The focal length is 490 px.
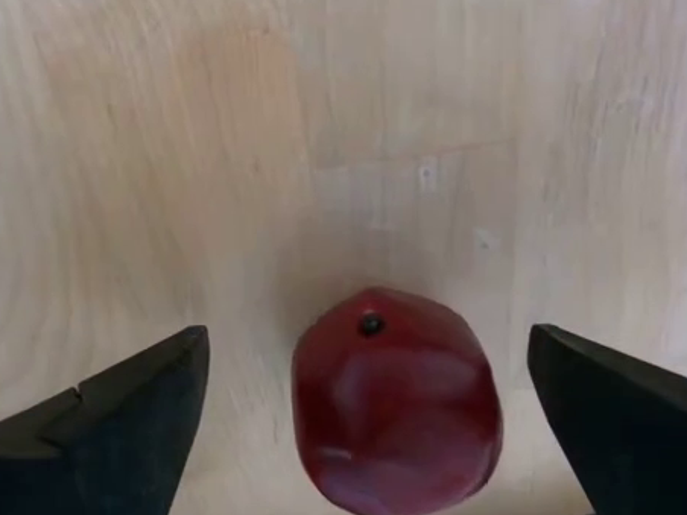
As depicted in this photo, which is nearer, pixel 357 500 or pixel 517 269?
pixel 357 500

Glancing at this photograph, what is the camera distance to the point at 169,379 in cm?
8.3

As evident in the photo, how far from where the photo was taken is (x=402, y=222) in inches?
4.70

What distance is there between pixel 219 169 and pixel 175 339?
0.038 m

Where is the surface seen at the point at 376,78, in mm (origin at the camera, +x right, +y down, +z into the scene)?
(7, -38, 104)

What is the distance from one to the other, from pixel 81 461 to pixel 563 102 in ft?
0.382

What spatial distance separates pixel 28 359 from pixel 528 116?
0.133 metres

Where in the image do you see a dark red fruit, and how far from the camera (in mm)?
[397, 403], 97 mm

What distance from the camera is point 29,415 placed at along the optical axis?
63mm

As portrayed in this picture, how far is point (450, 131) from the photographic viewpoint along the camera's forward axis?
112 millimetres

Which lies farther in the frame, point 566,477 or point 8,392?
point 566,477

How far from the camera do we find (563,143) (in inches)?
4.66

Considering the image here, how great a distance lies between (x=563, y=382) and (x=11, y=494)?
8.9 centimetres

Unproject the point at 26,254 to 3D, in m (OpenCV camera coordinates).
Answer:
(-0.071, -0.001, 0.106)

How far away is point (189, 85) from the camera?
0.322 ft

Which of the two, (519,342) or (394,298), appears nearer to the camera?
(394,298)

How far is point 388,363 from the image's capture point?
0.325 ft

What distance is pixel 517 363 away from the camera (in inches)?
5.73
